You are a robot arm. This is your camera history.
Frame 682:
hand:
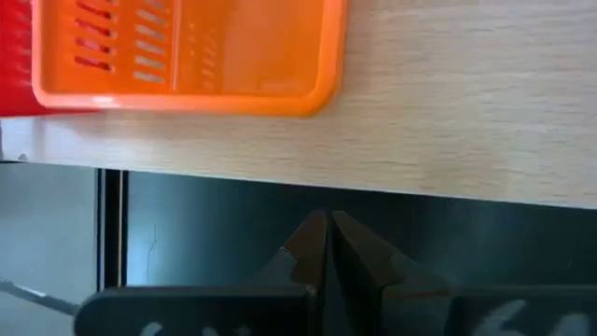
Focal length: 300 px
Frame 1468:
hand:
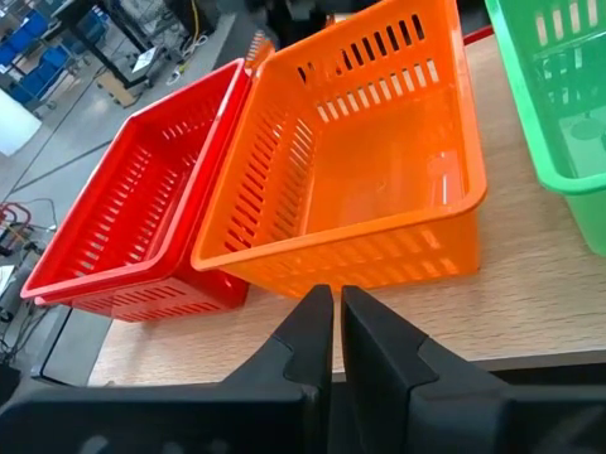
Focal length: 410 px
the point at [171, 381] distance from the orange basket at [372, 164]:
16.2 centimeters
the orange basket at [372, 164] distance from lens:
23.6 centimeters
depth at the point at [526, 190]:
17.3 centimeters
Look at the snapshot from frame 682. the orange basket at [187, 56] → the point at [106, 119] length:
6.8 centimeters
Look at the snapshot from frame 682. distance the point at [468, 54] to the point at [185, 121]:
13.5 centimeters
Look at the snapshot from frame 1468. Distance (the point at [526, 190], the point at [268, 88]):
14.6 centimeters
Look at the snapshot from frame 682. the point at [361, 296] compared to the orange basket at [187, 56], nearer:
the point at [361, 296]
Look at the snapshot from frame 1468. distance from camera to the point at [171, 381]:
21.3 centimeters
